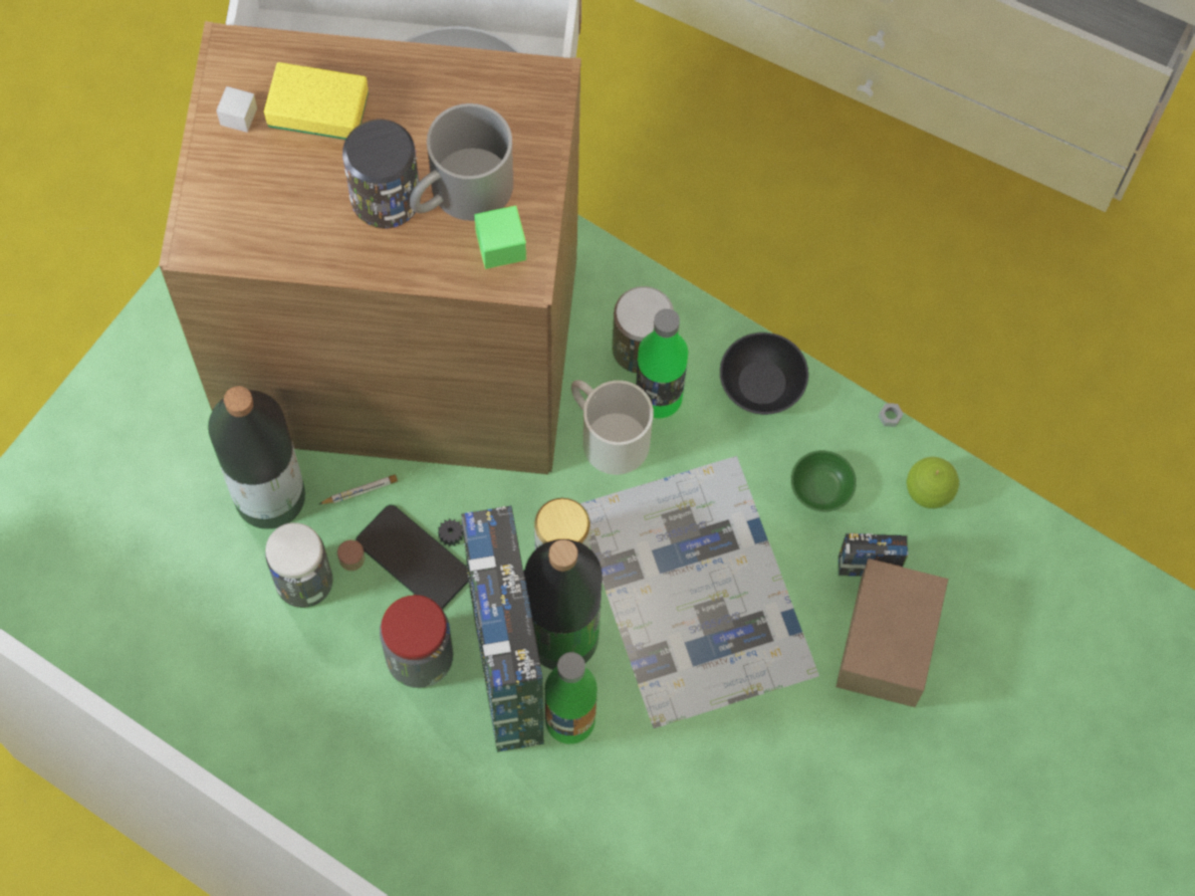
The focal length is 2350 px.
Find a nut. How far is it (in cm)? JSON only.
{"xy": [890, 421], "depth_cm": 292.5}
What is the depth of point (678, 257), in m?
3.90
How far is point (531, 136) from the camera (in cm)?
252.0
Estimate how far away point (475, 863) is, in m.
2.73
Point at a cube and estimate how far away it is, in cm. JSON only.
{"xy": [237, 109], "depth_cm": 249.1}
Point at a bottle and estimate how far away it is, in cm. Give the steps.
Pixel: (571, 700)
Endpoints: (545, 698), (596, 698)
Size in the image = 596 - 545 = 51 px
True size ≈ 5.7 cm
Distance = focal length * true size / size in the image = 2350 * 5.7 / 51 = 262.6 cm
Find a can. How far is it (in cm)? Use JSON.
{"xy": [634, 323], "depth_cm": 286.3}
